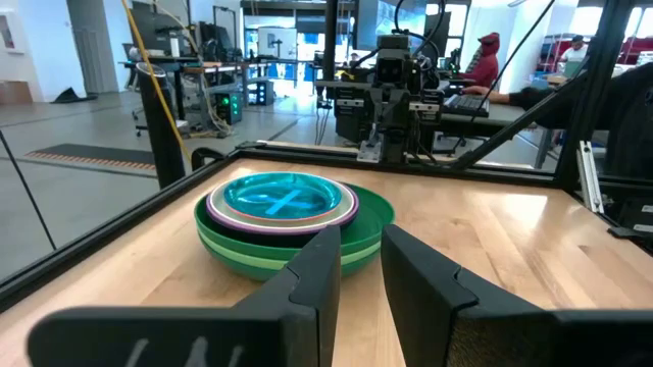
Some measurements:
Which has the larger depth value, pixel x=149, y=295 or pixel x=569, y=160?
pixel x=569, y=160

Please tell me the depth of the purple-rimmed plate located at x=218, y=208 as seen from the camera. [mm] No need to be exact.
approx. 382 mm

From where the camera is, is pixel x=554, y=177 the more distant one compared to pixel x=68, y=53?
no

